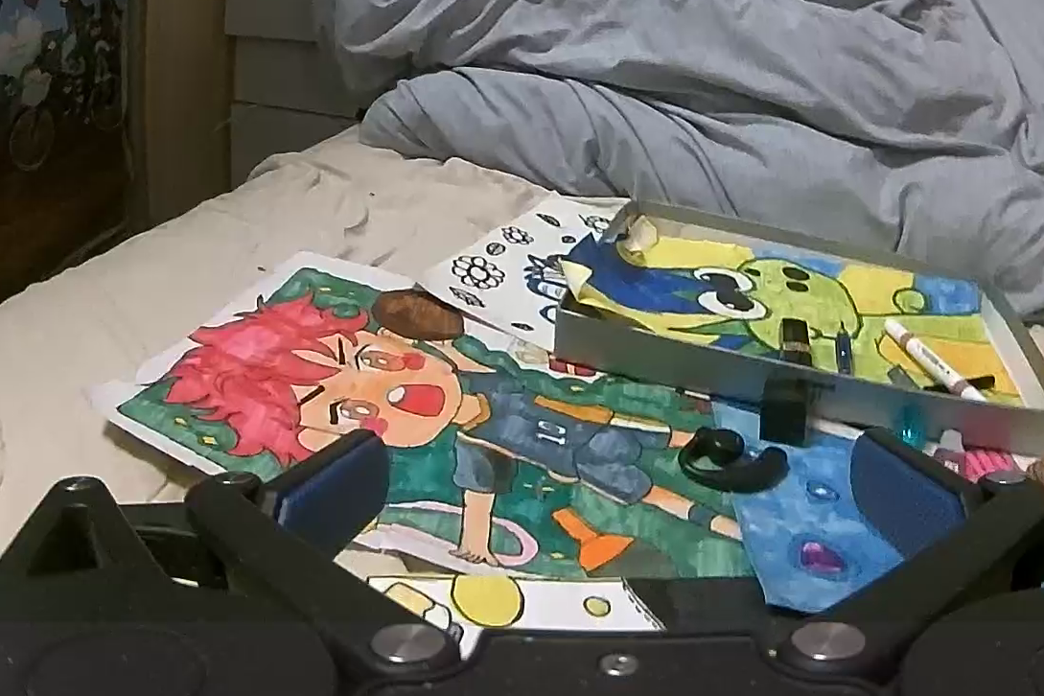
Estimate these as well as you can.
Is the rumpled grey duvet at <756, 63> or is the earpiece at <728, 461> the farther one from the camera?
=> The rumpled grey duvet
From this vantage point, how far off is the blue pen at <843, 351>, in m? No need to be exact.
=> About 0.49 m
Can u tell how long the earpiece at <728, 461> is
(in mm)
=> About 56 mm
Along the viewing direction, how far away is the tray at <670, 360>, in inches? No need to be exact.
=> About 17 in
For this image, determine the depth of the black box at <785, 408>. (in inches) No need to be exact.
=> About 16 in
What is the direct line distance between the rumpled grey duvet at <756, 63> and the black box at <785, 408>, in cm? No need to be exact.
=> About 41 cm
